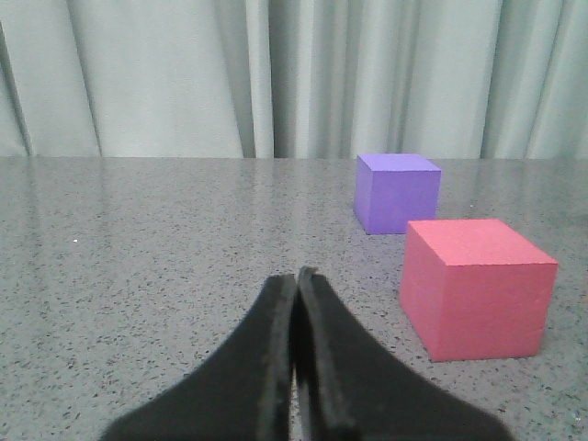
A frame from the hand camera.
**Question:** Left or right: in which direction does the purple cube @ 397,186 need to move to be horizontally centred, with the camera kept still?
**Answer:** left

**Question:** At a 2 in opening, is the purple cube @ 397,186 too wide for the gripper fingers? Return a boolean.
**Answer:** true

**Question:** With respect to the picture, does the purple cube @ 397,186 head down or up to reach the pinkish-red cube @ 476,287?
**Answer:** down

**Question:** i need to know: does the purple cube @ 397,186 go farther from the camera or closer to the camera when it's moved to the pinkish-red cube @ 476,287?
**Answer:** closer

